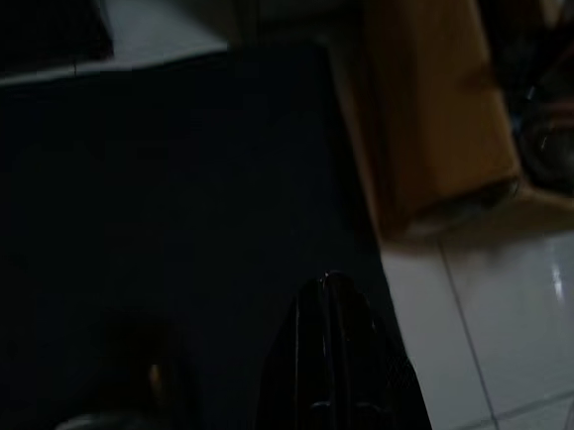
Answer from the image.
Prompt: How much farther than the cardboard box @ 430,104 is the spot at 352,83 from the camera (m)? A rough figure will do.
Response: 0.26 m

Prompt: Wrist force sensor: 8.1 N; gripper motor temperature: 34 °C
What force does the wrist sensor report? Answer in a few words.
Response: 8.1 N

Prompt: For the spot at 538,274 and the spot at 536,85, which is farther from the camera?
Response: The spot at 538,274

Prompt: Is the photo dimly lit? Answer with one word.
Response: Yes

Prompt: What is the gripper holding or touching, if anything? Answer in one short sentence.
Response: The gripper does not appear to be holding anything.

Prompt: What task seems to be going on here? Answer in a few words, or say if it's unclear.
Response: Unclear; the scene is too dark

